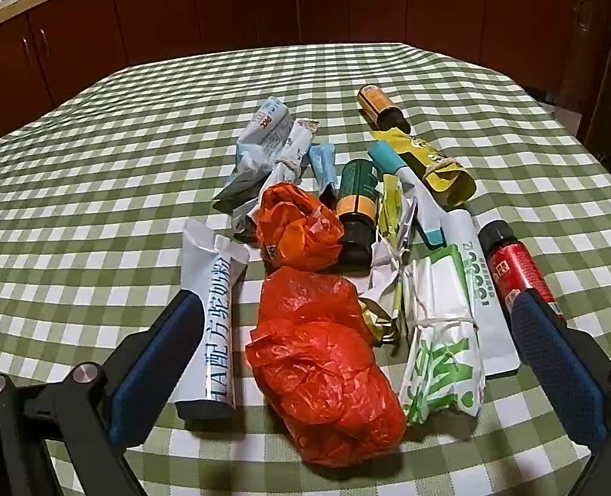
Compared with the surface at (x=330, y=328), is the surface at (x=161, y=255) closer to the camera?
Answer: no
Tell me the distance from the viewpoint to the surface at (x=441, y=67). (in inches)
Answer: 14.5
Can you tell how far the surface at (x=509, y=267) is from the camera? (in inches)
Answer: 6.4
